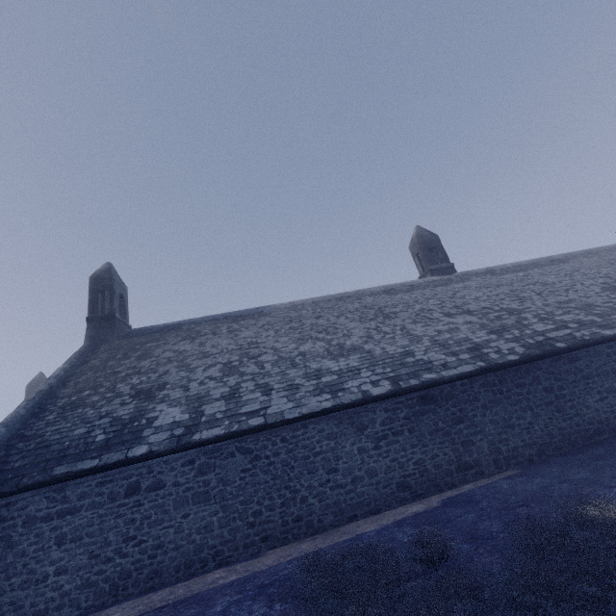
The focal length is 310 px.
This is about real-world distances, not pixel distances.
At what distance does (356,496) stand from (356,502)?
0.51 ft

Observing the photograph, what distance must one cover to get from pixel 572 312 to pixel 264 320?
13424 millimetres

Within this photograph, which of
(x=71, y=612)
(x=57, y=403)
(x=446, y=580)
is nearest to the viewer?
(x=446, y=580)

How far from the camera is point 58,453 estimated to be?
8.14 meters

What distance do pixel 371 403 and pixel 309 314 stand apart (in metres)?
7.03

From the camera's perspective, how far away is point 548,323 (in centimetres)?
1209

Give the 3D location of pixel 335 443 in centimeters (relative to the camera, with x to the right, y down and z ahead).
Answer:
(77, 379, 862)

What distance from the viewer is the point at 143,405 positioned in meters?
9.70

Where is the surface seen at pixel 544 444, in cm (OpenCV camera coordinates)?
(713, 411, 929)

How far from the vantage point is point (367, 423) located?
351 inches

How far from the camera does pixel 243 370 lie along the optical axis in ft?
36.3

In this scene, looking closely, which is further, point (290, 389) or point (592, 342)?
point (592, 342)

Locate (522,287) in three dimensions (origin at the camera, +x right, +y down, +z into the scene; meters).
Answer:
(11.47, -1.11, 16.50)

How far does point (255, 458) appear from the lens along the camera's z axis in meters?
8.24

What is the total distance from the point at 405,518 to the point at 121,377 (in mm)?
10312

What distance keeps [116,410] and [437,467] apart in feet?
31.9

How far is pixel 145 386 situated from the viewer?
35.0ft

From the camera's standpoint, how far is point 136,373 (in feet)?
37.7

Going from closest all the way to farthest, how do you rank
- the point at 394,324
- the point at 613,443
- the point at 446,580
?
1. the point at 446,580
2. the point at 613,443
3. the point at 394,324

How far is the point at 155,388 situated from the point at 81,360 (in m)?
4.86

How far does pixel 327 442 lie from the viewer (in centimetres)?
861

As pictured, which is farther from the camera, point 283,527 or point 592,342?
point 592,342

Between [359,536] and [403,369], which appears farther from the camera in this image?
[403,369]
